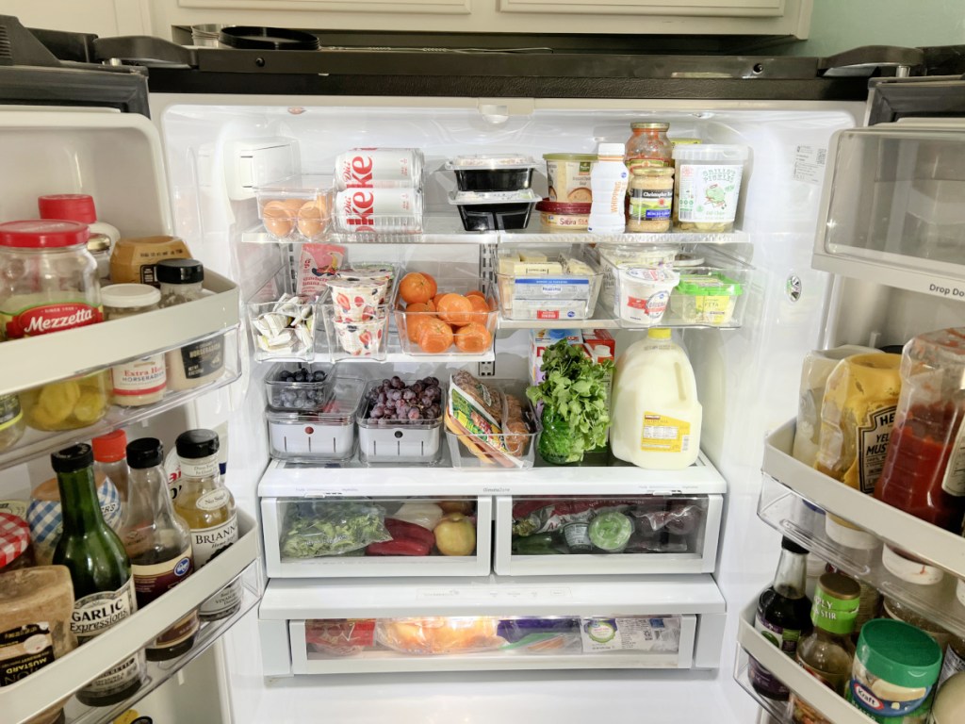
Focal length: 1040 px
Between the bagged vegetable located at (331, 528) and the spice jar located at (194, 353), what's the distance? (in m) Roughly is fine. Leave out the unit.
0.7
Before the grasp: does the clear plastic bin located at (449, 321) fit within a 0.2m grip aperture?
Yep
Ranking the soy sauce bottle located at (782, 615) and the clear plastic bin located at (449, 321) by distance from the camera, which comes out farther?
clear plastic bin
